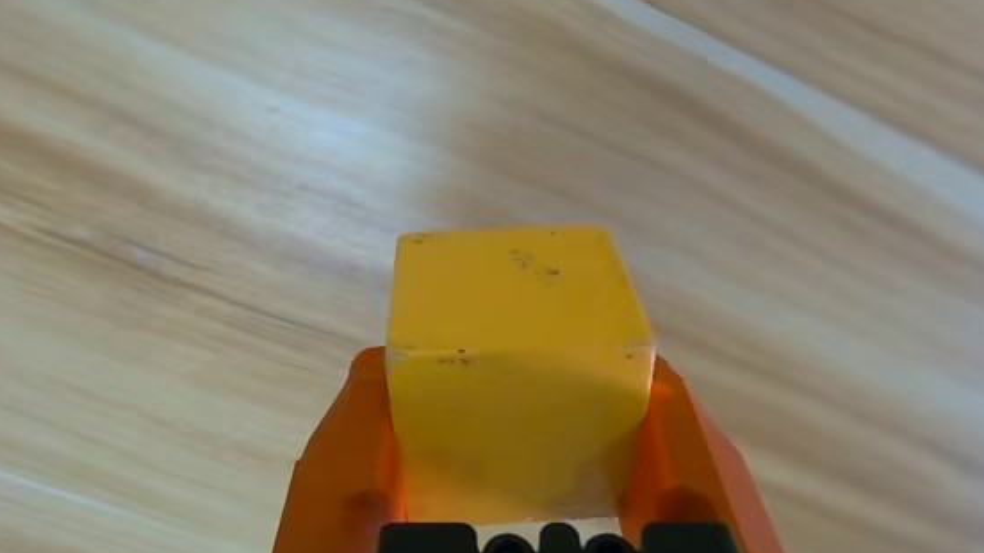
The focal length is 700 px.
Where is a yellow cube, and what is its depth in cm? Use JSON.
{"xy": [521, 339], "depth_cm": 11.2}
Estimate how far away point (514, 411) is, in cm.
11.7
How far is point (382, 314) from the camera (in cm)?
21.3
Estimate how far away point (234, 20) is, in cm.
17.6
